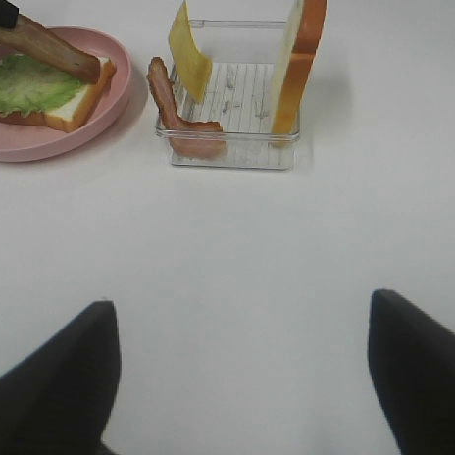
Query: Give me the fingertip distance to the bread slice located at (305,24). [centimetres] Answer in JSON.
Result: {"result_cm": 33.6}
